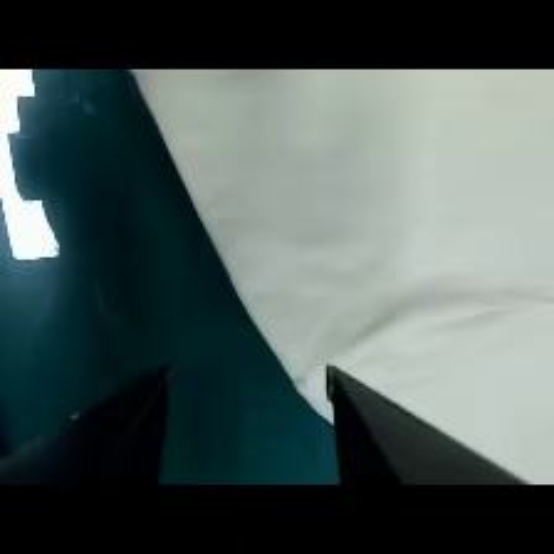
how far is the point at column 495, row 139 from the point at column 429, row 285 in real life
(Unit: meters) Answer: 0.068 m
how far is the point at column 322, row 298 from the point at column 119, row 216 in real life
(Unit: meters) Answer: 0.093 m
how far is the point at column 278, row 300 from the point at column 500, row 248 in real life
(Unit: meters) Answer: 0.106 m
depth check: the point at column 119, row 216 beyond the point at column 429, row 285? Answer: No
